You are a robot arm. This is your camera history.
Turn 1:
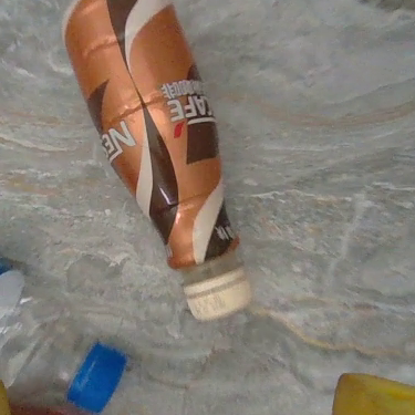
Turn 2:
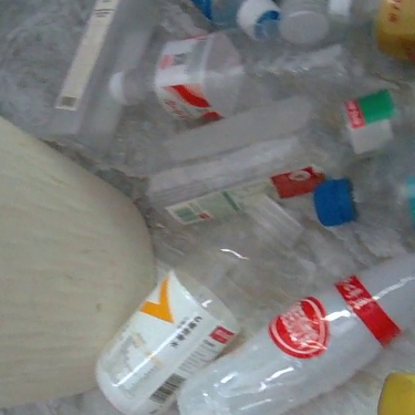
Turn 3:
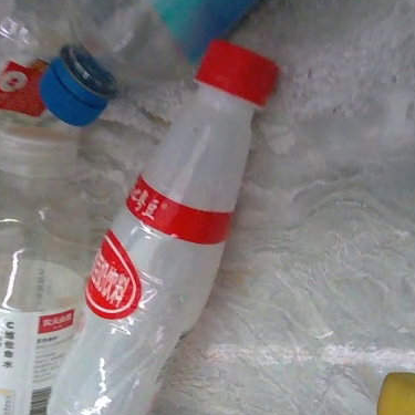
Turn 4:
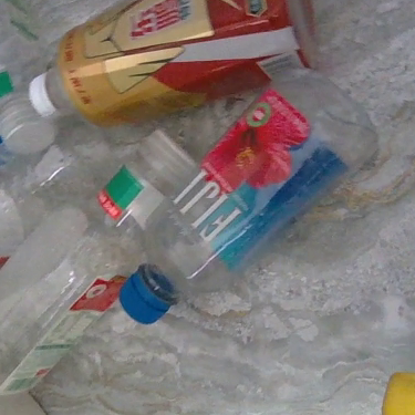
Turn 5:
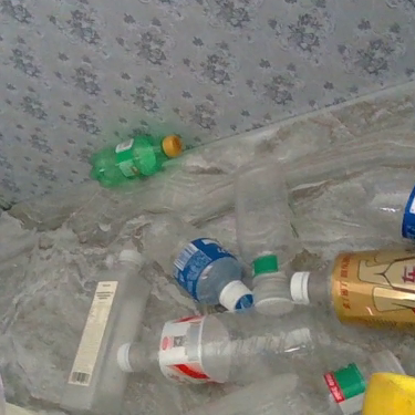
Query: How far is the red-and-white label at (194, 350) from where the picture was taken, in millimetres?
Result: About 411 millimeters.
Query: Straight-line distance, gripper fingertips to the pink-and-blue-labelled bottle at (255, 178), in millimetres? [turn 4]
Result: Looks like 134 millimeters.
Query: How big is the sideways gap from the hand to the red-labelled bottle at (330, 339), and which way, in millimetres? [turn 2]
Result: Looks like 95 millimeters right.
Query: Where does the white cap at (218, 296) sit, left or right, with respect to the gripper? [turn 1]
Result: The answer is right.
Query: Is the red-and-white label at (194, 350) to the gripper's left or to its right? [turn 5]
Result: Right, I think.
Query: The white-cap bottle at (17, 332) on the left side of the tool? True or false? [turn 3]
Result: true
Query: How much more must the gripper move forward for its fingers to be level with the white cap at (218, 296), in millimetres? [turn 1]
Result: About 99 millimeters.
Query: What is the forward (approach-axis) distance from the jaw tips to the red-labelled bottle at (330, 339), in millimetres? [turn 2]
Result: 133 millimeters.
